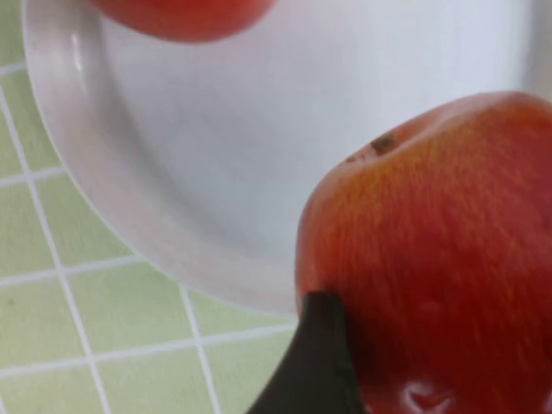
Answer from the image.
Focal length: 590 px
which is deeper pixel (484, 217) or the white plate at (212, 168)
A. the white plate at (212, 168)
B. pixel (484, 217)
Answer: A
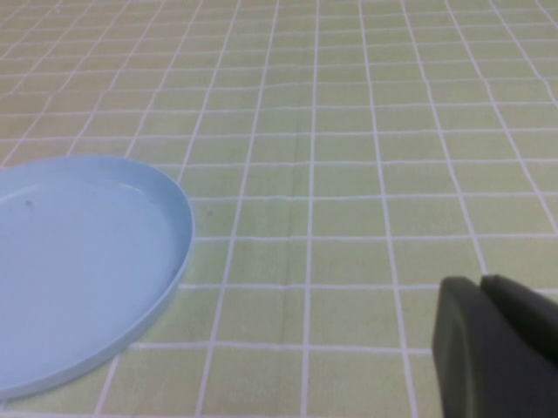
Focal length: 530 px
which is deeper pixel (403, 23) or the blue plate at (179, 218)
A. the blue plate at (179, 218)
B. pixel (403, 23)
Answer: B
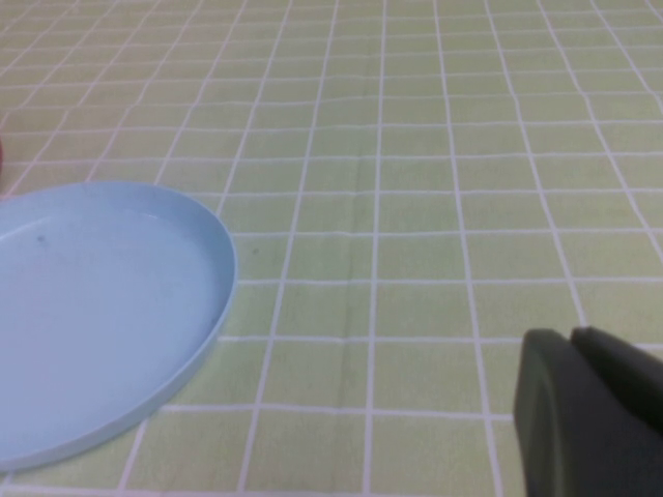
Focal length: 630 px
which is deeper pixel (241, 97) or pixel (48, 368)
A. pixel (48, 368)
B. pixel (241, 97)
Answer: B
